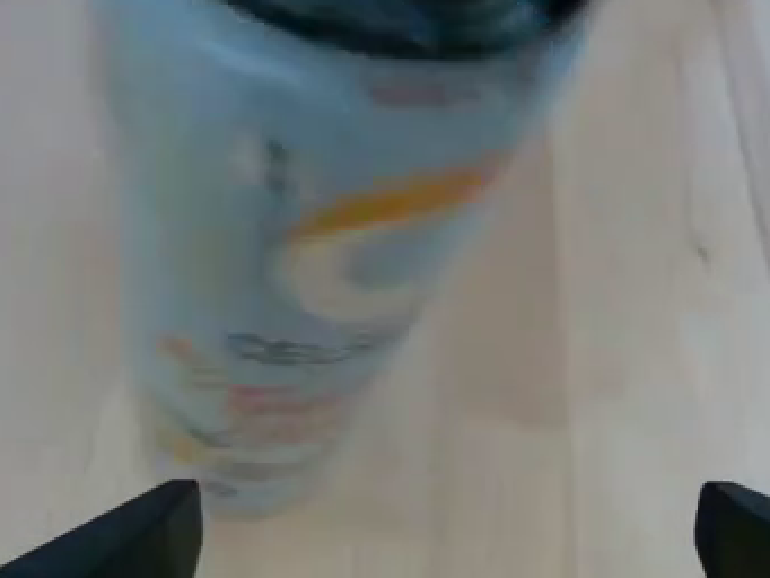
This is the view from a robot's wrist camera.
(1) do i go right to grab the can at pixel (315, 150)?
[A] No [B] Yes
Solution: [A]
